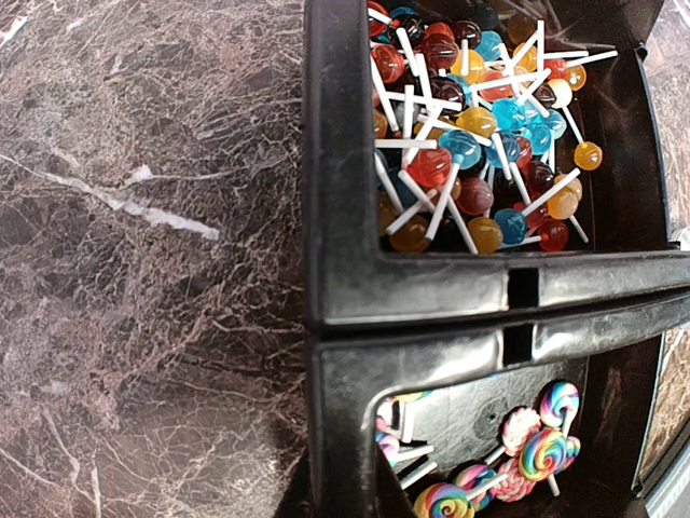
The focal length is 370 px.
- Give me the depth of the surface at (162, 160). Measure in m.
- 0.135 meters
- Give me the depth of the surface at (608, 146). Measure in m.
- 0.141 meters
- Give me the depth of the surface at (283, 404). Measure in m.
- 0.144 meters
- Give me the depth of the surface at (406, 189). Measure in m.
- 0.118 meters
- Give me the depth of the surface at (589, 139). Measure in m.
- 0.150 meters
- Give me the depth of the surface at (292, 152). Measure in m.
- 0.147 meters
